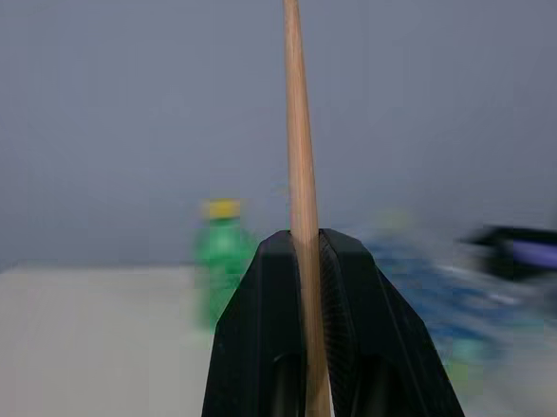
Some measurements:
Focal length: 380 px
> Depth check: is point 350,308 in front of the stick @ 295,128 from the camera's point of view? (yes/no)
yes
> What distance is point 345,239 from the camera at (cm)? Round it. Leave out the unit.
9
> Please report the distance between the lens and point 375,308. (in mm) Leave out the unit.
66
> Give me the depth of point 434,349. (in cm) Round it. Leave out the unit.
6
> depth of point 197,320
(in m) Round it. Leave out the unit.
0.44
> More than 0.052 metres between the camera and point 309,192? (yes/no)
yes
